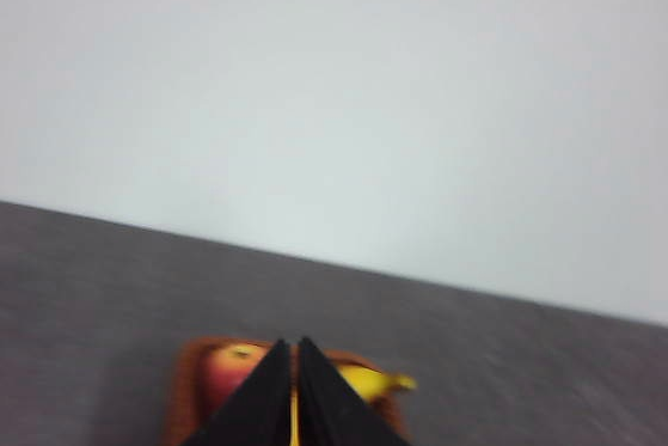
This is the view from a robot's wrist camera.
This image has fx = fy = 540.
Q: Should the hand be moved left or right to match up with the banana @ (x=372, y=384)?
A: Right
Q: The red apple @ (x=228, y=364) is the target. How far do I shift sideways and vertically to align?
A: Left by 5.7 centimetres, then down by 20.2 centimetres
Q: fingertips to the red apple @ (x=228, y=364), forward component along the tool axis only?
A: ~28.6 centimetres
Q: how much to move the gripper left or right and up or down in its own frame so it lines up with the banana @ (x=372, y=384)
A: Right by 7.0 centimetres, then down by 24.0 centimetres
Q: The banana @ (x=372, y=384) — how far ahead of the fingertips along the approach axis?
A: ~30.8 centimetres
